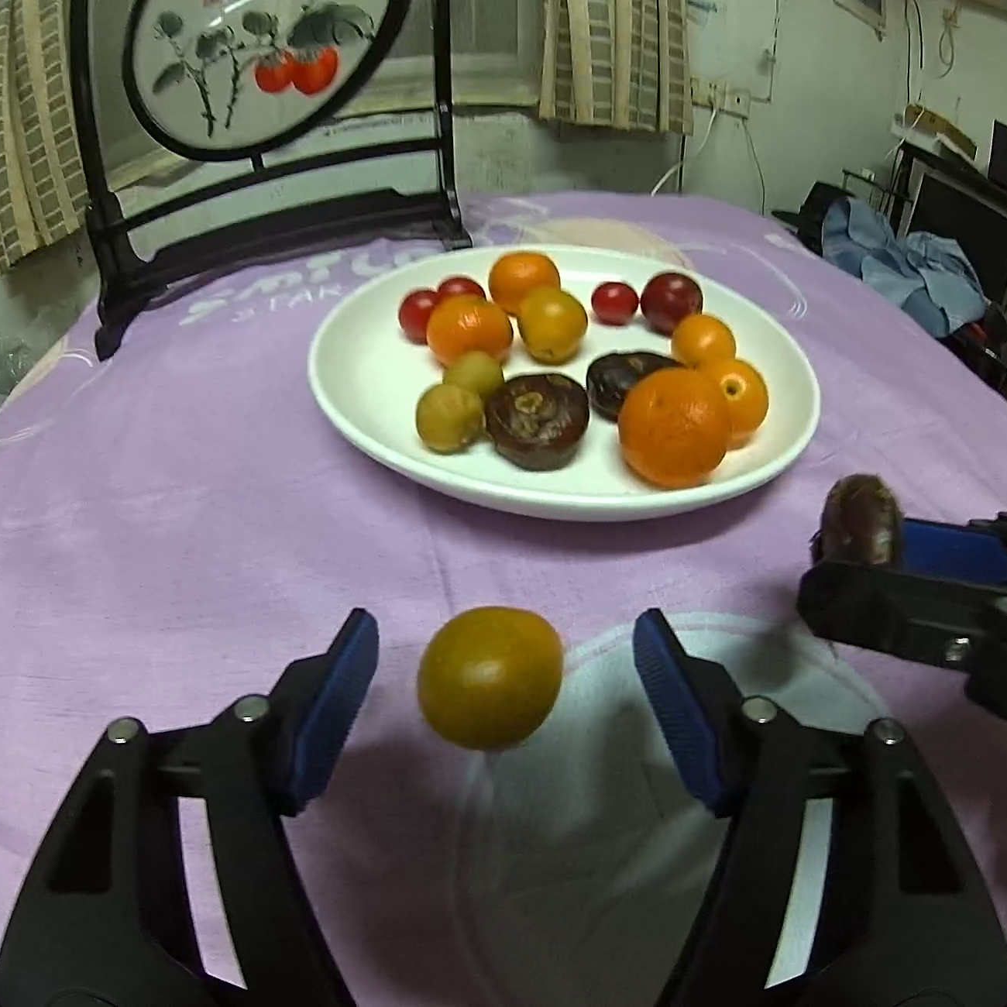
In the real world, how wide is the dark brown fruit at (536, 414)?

I'd put it at 3.9 centimetres.

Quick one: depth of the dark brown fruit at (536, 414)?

Roughly 18.0 centimetres.

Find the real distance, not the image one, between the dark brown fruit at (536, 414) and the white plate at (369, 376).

About 10.0 centimetres apart.

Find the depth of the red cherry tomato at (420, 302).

Looks like 24.7 centimetres.

